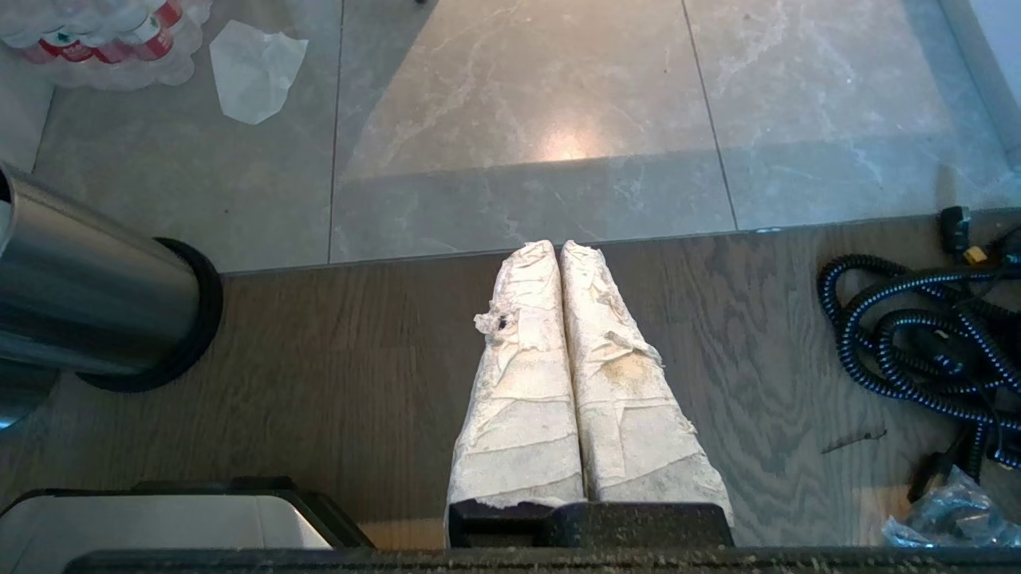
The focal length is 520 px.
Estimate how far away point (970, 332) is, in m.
0.67
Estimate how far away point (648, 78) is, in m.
0.86
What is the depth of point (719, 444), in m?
0.66
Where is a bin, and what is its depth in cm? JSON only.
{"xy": [88, 294], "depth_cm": 55.8}
